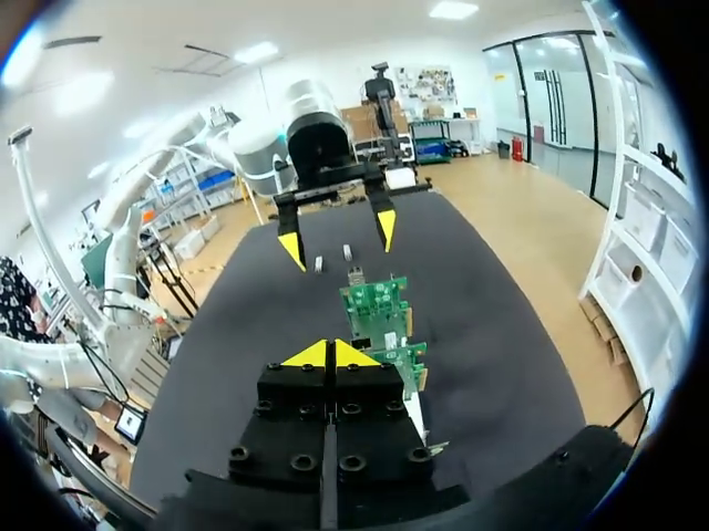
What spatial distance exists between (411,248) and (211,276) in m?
2.243

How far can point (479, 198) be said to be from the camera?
212.6 cm

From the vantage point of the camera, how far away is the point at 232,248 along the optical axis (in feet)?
8.381

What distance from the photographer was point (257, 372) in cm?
32.1

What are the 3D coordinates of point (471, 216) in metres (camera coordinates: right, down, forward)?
(1.218, -0.383, 1.894)

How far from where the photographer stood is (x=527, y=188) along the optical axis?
2.084 m

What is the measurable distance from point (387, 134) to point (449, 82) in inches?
102.81

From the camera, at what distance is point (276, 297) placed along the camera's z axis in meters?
0.465

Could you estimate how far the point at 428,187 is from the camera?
2.205 meters

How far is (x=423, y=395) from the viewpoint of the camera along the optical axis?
0.240 metres

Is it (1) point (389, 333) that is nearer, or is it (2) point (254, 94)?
(1) point (389, 333)

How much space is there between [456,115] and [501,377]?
4531 millimetres

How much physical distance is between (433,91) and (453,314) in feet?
14.128

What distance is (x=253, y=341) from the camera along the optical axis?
1.240 ft

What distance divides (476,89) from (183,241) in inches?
220.24

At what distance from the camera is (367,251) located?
1.727 feet

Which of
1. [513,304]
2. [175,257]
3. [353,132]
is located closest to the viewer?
[513,304]

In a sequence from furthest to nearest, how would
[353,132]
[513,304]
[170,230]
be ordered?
[170,230] → [353,132] → [513,304]

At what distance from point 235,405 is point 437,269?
42.2cm

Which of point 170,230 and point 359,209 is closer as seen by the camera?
point 359,209

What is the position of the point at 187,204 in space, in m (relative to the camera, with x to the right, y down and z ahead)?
(-3.127, -1.107, 4.008)

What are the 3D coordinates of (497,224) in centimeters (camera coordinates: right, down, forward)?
(138.8, -29.5, 169.5)

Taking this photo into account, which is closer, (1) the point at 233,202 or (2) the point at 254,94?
(2) the point at 254,94
